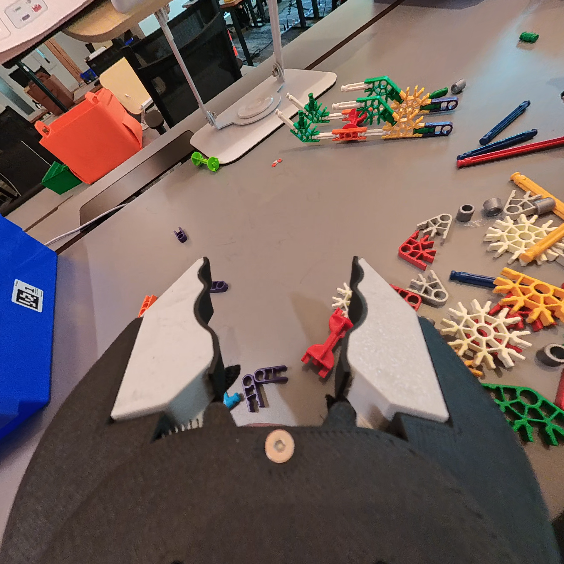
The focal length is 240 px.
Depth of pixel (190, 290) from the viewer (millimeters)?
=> approximately 102 millimeters
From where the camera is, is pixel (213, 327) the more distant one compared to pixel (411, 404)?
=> yes
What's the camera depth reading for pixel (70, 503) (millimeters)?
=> approximately 45 millimeters
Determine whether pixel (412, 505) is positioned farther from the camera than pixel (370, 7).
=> no
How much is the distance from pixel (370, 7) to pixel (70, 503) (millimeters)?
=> approximately 728 millimeters
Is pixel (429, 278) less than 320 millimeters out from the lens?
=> yes
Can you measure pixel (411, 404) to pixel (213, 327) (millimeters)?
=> approximately 172 millimeters
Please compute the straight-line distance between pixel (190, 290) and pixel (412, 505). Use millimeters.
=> approximately 94 millimeters
